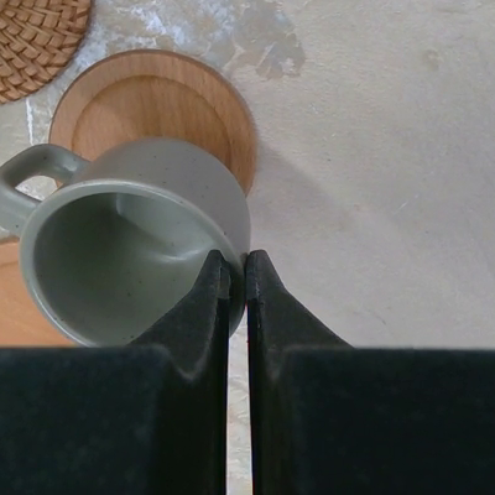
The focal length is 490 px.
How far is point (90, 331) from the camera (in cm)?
15.4
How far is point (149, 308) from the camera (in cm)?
16.9
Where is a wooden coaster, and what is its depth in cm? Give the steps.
Position in the image: (140, 94)
Edges: (67, 92), (254, 132)
Size in pixels = sqrt((254 - 67)**2 + (132 - 92)**2) = 191 px
Physical size ~ 8.0 cm
Depth = focal length * physical size / size in pixels = 490 * 8.0 / 191 = 20.5 cm
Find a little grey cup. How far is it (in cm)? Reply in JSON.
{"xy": [115, 246], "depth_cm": 17.6}
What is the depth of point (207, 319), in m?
0.090
